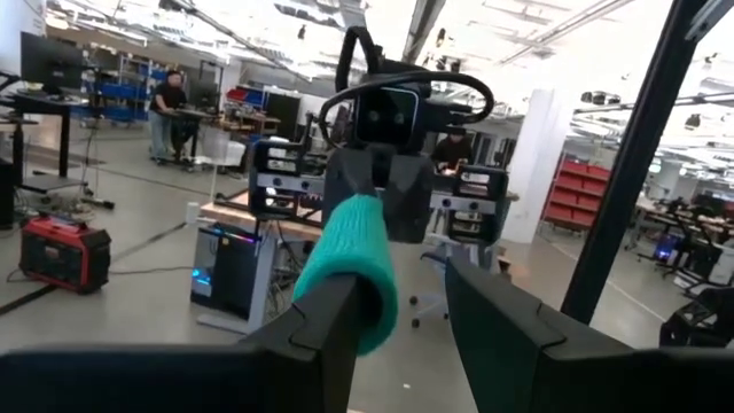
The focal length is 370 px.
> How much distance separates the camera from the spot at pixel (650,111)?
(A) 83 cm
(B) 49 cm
B
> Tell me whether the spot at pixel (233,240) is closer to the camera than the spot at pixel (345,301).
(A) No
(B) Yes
A
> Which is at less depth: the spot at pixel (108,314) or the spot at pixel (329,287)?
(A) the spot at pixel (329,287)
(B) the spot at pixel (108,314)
A
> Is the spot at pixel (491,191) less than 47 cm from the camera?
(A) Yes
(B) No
A
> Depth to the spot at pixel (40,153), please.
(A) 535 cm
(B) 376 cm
B
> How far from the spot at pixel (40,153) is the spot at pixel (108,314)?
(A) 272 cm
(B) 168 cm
A
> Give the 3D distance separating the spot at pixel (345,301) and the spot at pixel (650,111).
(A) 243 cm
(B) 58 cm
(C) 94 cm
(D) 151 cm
B
